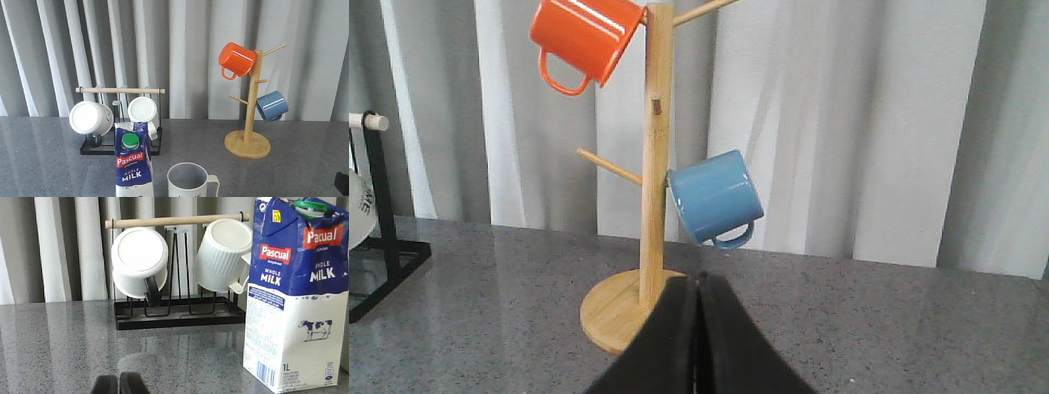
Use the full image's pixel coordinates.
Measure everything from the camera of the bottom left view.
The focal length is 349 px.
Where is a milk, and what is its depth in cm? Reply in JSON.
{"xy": [297, 294], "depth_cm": 34.0}
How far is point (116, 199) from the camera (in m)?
0.681
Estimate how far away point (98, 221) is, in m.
0.718
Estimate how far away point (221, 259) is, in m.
0.535
